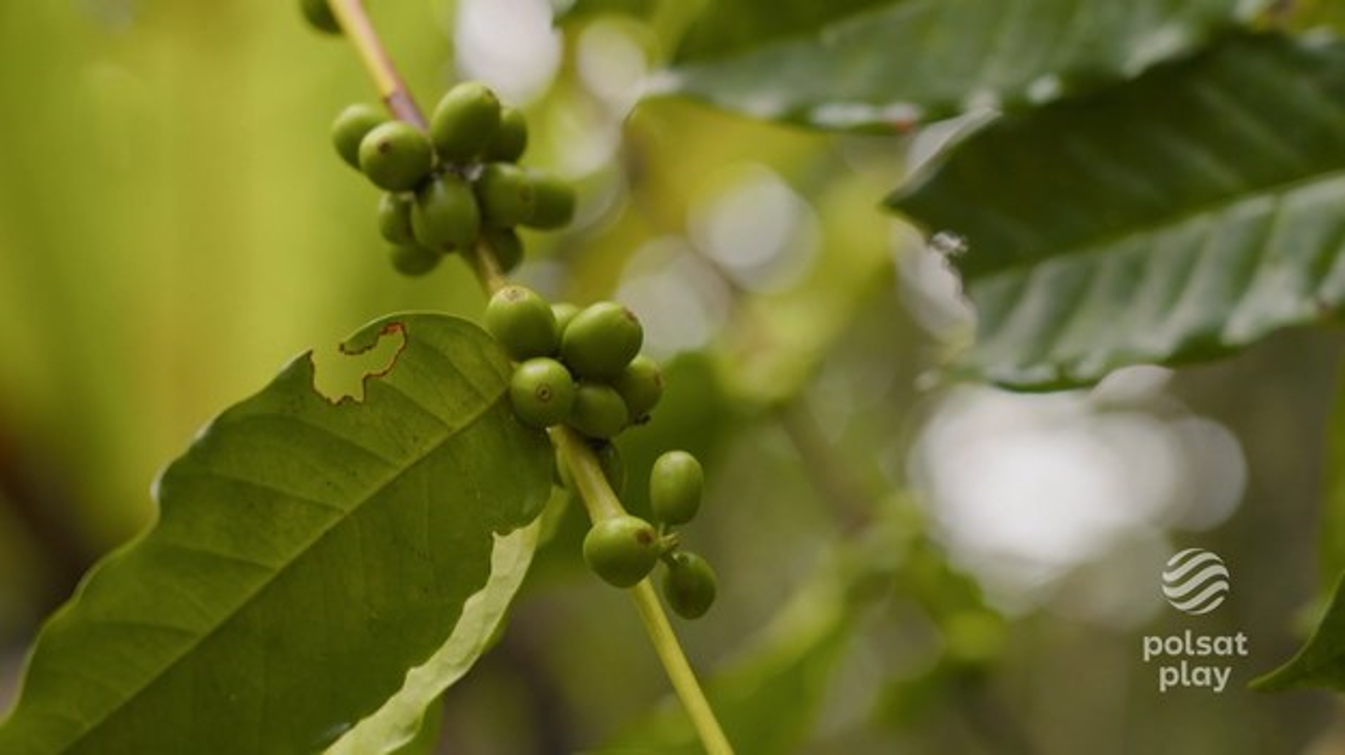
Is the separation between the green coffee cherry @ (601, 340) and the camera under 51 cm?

yes

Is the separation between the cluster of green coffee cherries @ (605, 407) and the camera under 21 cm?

no

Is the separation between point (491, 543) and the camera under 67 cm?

yes

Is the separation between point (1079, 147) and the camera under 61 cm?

yes

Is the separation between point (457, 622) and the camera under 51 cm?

yes

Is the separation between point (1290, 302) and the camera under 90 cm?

yes

